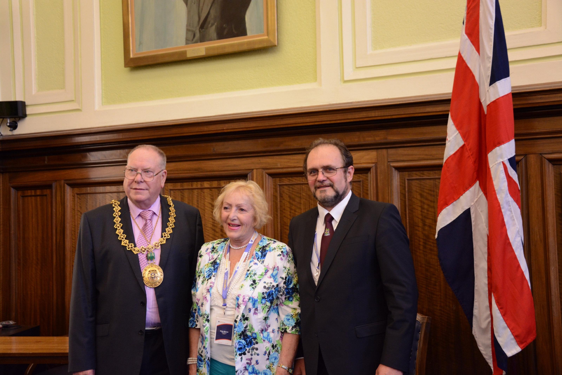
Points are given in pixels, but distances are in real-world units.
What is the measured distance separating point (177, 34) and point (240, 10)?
1.95ft

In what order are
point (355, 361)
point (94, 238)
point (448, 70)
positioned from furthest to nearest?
point (448, 70), point (94, 238), point (355, 361)

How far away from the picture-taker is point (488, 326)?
7.54ft

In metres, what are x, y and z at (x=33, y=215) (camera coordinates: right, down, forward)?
(-2.30, 0.26, 4.15)

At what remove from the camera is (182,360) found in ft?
8.13

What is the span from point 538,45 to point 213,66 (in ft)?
7.75

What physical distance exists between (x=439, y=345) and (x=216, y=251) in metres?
1.67

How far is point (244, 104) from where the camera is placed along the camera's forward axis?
3.55 meters

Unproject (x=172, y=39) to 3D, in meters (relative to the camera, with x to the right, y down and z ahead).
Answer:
(-0.92, -1.25, 3.77)

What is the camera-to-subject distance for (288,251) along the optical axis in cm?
243

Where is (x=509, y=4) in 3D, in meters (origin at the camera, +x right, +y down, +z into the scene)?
(1.52, -1.21, 2.95)

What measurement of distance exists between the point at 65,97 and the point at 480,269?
12.1 feet

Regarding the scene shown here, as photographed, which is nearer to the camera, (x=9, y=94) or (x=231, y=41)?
(x=231, y=41)

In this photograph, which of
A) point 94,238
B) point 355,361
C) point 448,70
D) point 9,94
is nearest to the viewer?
point 355,361

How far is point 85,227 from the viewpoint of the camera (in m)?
2.56

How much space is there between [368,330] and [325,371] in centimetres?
30

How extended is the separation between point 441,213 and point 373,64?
134cm

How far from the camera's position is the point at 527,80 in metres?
2.88

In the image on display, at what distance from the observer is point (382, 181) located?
316 centimetres

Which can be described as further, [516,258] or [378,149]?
[378,149]

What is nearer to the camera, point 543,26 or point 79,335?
point 79,335

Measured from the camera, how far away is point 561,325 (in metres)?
2.77

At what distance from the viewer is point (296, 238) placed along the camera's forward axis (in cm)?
248
